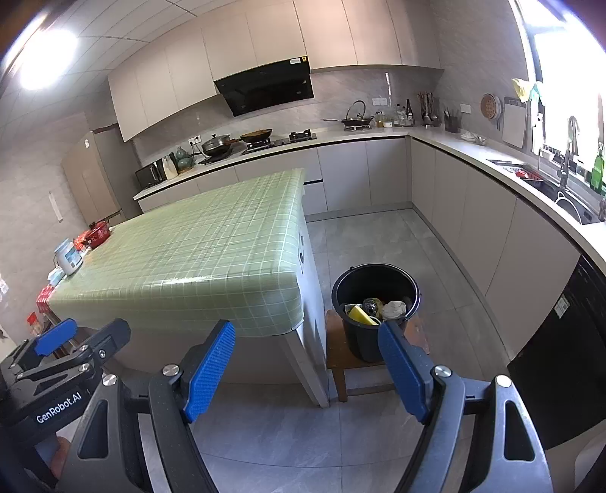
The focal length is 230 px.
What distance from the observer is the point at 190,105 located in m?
1.688

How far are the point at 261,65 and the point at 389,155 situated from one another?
142.1 cm

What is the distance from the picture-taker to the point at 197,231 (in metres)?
0.651

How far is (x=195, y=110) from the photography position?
198.4cm

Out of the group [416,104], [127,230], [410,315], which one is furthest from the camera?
[416,104]

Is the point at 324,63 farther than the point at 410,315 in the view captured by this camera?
Yes

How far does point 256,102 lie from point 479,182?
2114 mm

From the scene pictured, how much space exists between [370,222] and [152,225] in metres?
1.802

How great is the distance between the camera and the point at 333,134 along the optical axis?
1.919 metres

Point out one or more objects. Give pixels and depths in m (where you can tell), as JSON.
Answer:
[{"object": "low wooden stool", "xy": [341, 360], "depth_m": 0.715}, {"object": "black bucket", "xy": [375, 280], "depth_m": 0.695}, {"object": "white wad", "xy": [394, 308], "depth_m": 0.654}, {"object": "sink", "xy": [550, 189]}]

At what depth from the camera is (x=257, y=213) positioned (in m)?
0.651

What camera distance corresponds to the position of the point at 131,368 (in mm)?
1204

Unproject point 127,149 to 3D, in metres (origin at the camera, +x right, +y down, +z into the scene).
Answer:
(-2.199, -1.388, 2.005)

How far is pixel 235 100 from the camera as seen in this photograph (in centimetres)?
188.8

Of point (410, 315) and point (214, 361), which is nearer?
point (214, 361)

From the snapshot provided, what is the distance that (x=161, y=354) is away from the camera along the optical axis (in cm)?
95.9

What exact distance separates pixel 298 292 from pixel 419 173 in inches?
72.35

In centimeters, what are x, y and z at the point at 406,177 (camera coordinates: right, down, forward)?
(95.2, -79.1, 195.0)
